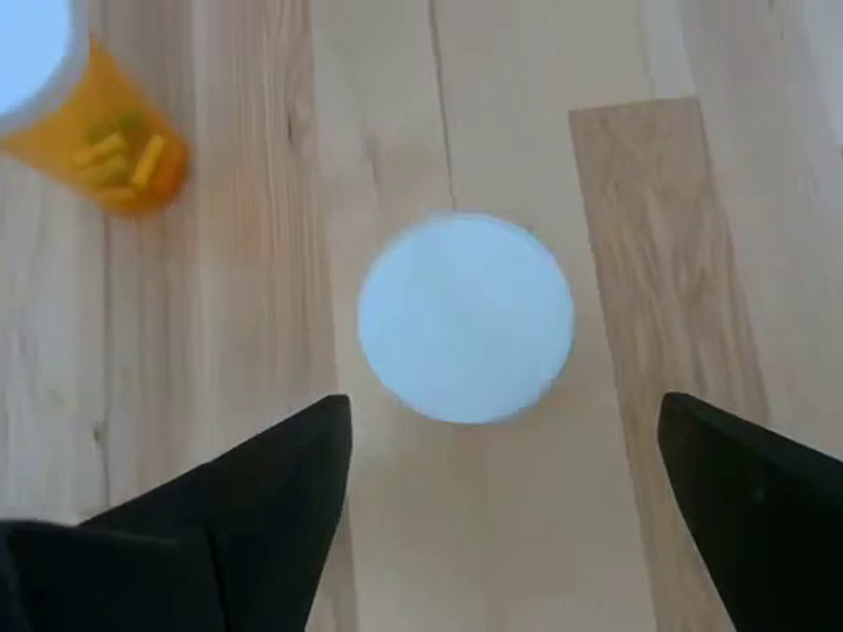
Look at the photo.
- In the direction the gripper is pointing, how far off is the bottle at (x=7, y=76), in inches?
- 1.9 inches
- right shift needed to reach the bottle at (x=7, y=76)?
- nope
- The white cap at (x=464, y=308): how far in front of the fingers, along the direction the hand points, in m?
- 0.015 metres
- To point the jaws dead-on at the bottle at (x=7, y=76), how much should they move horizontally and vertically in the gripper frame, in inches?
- left: 4.6 inches, up: 2.5 inches
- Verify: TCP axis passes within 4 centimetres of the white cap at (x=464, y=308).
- yep
